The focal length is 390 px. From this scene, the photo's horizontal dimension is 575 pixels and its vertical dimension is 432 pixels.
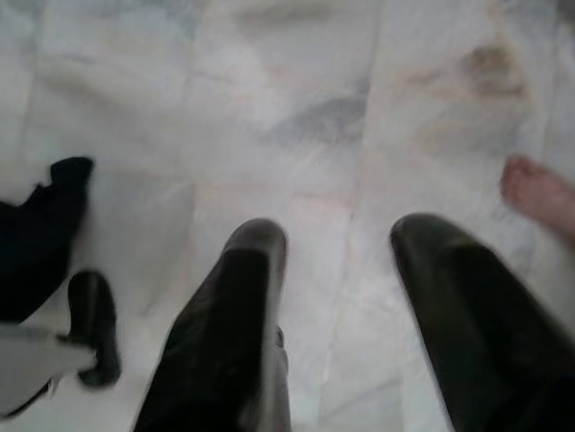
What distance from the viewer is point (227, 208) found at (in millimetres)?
646

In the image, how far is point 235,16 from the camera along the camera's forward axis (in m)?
0.66

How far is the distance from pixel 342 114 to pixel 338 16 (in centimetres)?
16.8

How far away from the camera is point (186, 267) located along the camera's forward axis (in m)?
0.64

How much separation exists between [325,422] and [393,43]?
642 mm

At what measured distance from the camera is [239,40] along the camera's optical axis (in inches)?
25.74

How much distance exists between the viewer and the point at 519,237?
0.66 metres

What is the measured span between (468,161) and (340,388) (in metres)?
0.43

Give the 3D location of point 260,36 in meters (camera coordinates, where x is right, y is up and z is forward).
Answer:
(-0.047, 0.306, 0.653)

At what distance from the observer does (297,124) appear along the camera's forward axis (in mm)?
649

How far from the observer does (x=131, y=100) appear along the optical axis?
652 millimetres

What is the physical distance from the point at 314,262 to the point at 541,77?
497 mm

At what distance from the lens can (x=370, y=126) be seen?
2.123 feet

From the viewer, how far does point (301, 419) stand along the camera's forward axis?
64.9 cm

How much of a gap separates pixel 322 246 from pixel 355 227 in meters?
0.06

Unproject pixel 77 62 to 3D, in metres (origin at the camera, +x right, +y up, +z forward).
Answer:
(-0.361, 0.264, 0.653)

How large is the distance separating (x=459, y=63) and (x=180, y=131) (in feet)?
1.59

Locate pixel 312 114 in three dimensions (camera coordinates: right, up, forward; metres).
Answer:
(0.043, 0.169, 0.649)
